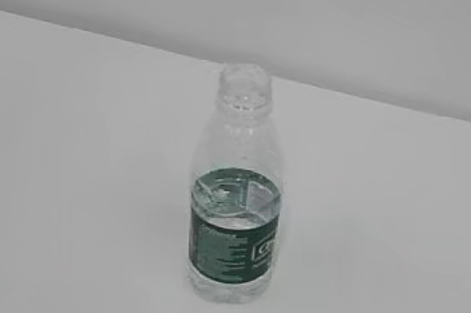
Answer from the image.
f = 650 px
Question: Looking at the bottle, how wide is it?
a. 56 millimeters
b. 28 millimeters
c. 112 millimeters
Answer: a

Question: distance from camera to the bottle?
a. 1150 millimeters
b. 232 millimeters
c. 674 millimeters
d. 395 millimeters
Answer: d

